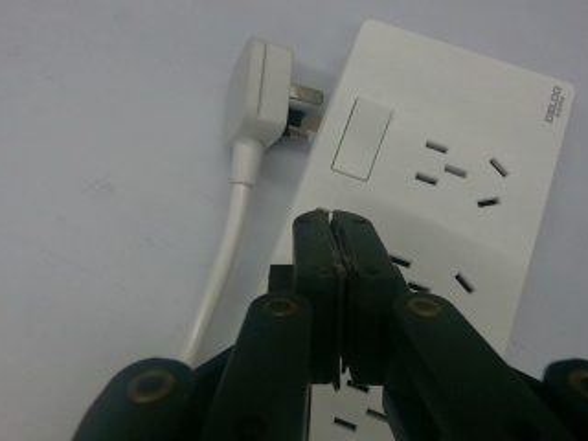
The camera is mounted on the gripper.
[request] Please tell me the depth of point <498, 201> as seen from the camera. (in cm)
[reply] That's 14.0 centimetres.
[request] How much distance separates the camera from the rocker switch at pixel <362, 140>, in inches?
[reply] It's roughly 5.6 inches from the lens.
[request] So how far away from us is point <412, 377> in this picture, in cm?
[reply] Maybe 6.2 centimetres.
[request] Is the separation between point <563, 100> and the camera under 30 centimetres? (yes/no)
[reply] yes
